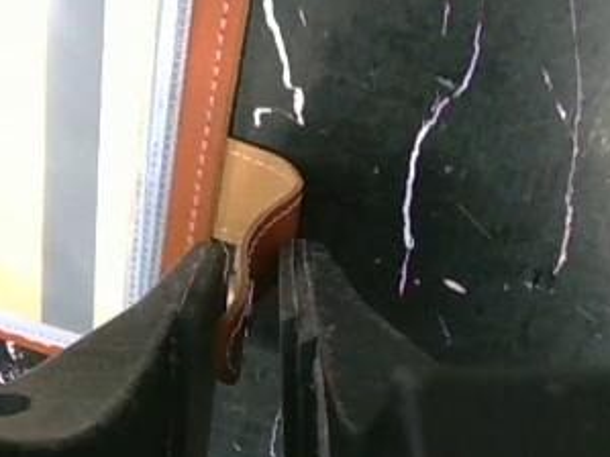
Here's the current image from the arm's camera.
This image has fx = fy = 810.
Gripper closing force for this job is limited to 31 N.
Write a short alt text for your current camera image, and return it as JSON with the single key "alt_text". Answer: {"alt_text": "Dark gripper fingers at a curled brown stitched tab beside a striped item on a dark, white-veined surface"}
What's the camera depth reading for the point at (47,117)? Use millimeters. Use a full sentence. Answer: Looking through the camera, the point at (47,117) is about 161 mm away.
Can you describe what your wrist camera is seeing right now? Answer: My dark gripper fingers are at the bottom of the view, closed around or near a curled brown strap or tab with light stitching. It is beside a flat item with pale stripes and a stitched brown border, on the left. Everything rests on a dark surface with white, vein-like streaks.
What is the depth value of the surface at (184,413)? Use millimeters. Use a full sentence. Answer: Measured from the camera, the surface at (184,413) is 94 mm away.
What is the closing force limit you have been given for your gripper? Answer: My gripper's closing force is limited to 31 N.
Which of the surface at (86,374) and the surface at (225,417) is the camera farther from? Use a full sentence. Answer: From the camera's viewpoint, the farther of the surface at (86,374) and the surface at (225,417) is the surface at (225,417).
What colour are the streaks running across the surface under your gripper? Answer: The streaks are mostly white.
